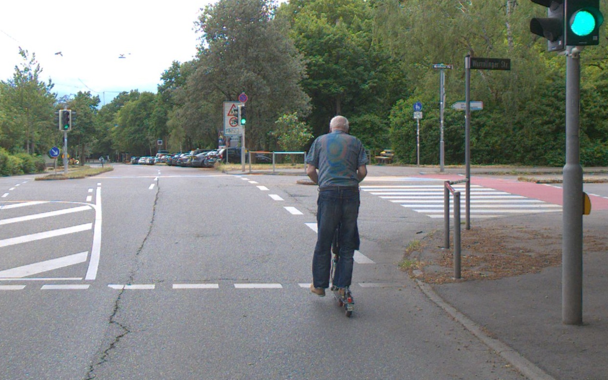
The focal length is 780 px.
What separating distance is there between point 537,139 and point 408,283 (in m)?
29.6

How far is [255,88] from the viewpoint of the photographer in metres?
44.6

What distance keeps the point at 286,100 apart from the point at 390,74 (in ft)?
63.4

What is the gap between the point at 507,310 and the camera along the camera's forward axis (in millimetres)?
7495

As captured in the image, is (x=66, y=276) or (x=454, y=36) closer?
(x=66, y=276)

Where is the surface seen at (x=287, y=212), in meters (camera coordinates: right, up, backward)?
(-0.34, -0.45, -16.64)

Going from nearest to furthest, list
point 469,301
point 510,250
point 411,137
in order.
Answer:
point 469,301 → point 510,250 → point 411,137

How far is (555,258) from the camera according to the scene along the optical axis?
10.6 meters

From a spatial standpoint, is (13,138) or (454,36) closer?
(454,36)

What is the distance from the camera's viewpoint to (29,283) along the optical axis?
8608 millimetres

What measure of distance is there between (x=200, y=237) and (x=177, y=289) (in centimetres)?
455

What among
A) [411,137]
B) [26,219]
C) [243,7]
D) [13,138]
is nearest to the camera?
[26,219]

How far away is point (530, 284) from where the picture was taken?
342 inches

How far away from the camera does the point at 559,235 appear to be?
42.4 ft

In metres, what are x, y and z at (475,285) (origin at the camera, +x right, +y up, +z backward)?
(1.86, -0.98, -8.73)

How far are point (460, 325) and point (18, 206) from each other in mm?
13322

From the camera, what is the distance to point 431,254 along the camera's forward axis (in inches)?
434

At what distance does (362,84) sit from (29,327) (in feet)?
164

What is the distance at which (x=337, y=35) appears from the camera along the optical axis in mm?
55002

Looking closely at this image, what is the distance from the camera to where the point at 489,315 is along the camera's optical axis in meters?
7.27

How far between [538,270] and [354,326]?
3.55 meters

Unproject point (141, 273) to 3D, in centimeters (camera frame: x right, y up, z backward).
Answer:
(-193, -95, -929)

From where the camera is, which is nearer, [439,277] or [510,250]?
[439,277]
